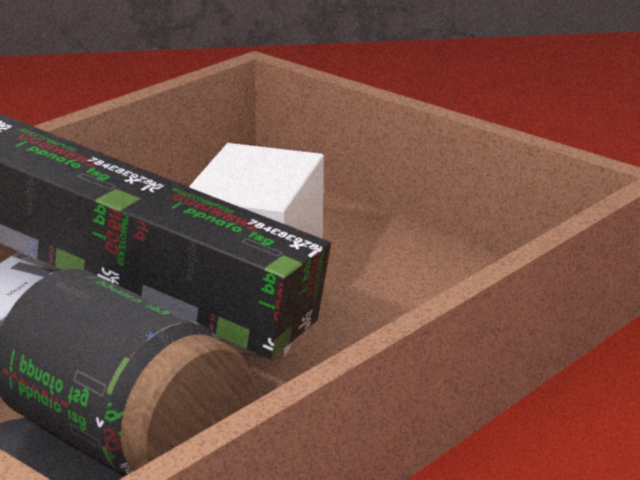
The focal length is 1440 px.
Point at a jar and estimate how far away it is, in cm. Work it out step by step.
Location: (115, 369)
Endpoints: (77, 447), (159, 305)
Size in pixels = sqrt((159 - 77)^2 + (447 - 305)^2) = 164 px
Actual size: about 6.9 cm
Depth = focal length * actual size / size in pixels = 1440 * 6.9 / 164 = 60.6 cm
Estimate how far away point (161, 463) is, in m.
0.516
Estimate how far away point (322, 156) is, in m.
0.747
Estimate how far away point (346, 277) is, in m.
0.802
